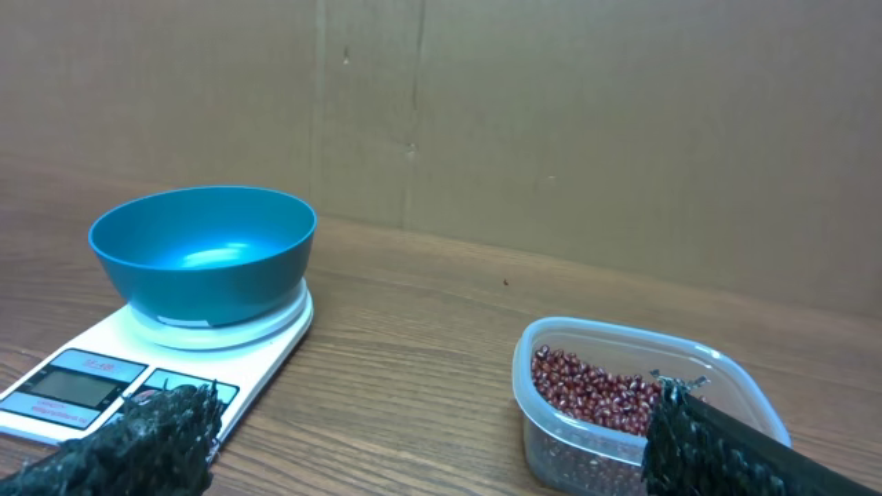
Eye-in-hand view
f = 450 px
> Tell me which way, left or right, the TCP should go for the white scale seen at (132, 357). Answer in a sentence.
The lateral correction needed for the white scale seen at (132, 357) is to the left.
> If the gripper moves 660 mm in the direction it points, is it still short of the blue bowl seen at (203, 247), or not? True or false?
false
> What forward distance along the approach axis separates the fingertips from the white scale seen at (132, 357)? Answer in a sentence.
The remaining forward travel before the fingers are even with the white scale seen at (132, 357) is 189 mm.
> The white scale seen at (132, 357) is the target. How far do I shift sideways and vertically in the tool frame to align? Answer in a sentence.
The alignment correction needed for the white scale seen at (132, 357) in the gripper's own frame is 225 mm to the left and 139 mm down.
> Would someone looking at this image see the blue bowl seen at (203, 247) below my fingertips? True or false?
False.
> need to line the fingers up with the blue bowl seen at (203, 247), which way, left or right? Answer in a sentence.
To center on the blue bowl seen at (203, 247), the arm must translate left.
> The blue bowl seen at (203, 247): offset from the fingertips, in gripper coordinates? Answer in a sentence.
Measured from the fingertips in the gripper's frame, the blue bowl seen at (203, 247) lies 227 mm to the left, 108 mm down and 316 mm forward.
